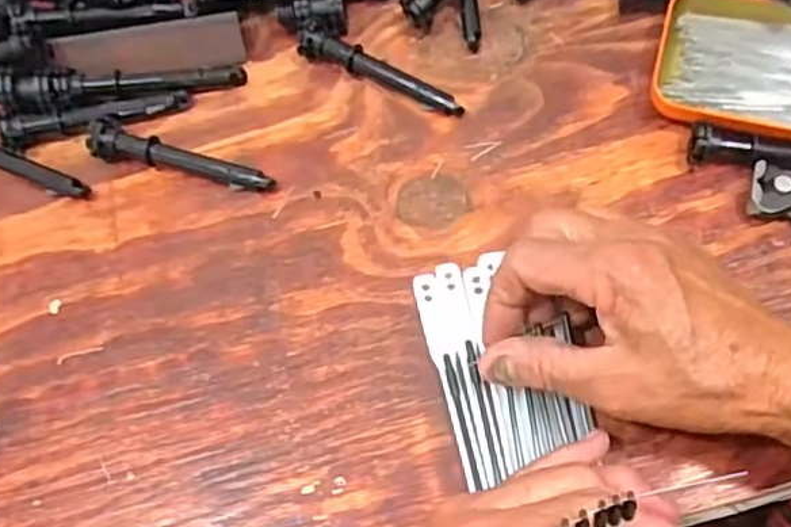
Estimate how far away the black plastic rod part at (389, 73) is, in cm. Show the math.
Endpoints: (297, 39), (463, 107)
True size ≈ 9.6 cm
Apparent size = √((463 − 297)² + (107 − 39)²) = 179 px
Focal length ≈ 770 px
Distance = focal length × true size / apparent size = 770 × 9.6 / 179 = 41.3 cm
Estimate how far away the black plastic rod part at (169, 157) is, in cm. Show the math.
Endpoints: (89, 133), (273, 190)
True size ≈ 9.9 cm
Apparent size = √((273 − 89)² + (190 − 133)²) = 193 px
Distance = focal length × true size / apparent size = 770 × 9.9 / 193 = 39.5 cm
